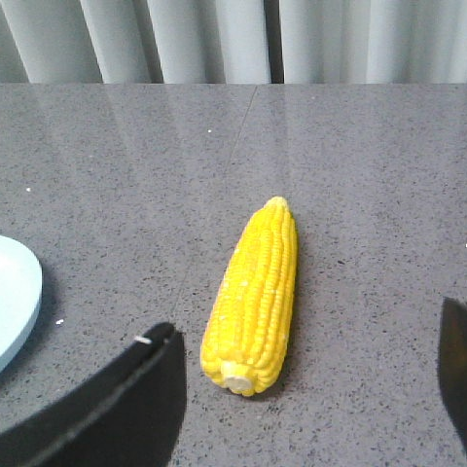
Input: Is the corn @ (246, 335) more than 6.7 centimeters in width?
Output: no
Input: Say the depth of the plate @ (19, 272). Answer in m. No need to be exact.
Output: 0.37 meters
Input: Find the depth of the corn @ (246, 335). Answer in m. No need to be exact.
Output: 0.28 meters
